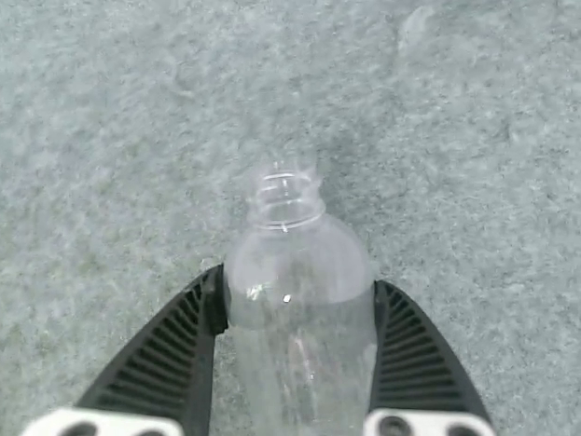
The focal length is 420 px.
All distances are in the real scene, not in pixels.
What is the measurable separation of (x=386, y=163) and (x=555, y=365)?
0.410ft

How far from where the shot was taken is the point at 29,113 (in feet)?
0.831

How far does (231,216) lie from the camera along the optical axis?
0.226m

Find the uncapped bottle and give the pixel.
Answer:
(289,214)

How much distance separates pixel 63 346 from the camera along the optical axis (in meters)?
0.215

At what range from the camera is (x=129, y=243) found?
22.9 cm

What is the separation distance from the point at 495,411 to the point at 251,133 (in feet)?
0.600

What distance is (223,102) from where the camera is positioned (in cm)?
24.4

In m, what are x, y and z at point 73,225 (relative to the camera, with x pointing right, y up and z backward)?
(-0.121, -0.004, -0.235)

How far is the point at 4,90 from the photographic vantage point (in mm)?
260

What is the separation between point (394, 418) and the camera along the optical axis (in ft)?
0.244

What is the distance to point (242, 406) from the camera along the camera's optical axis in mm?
198

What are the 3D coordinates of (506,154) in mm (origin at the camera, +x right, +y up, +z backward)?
(114, 34, -225)

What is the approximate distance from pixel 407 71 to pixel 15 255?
242mm

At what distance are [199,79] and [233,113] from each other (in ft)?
0.104
